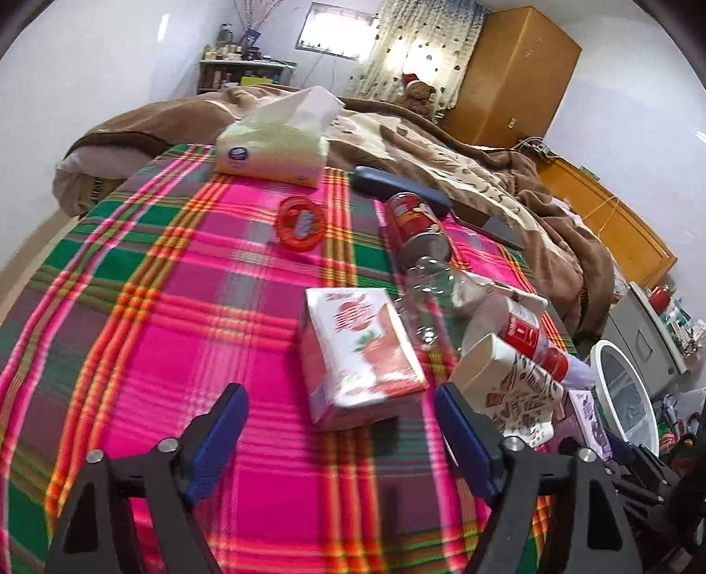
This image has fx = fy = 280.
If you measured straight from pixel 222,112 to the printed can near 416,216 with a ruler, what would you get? ~21.6 inches.
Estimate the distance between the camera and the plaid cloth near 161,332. ~5.5 inches.
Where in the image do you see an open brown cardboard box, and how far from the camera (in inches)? I don't see any open brown cardboard box in this image.
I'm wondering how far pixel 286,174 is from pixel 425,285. ~9.1 inches.
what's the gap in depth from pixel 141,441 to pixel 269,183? ~8.7 inches.
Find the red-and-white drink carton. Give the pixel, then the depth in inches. 360,350, 5.4 inches
